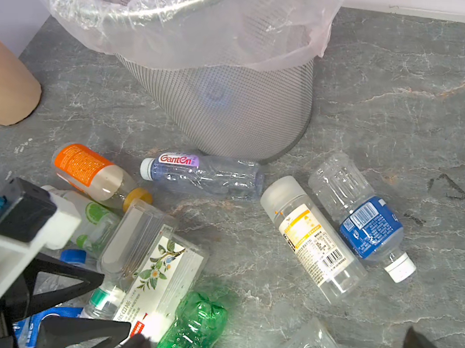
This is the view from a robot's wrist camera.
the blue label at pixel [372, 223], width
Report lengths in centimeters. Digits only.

6.1

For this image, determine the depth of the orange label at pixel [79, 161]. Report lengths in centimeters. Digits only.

43.9

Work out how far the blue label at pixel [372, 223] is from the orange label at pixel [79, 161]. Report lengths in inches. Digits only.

16.6

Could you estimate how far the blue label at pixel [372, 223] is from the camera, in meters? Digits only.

0.344

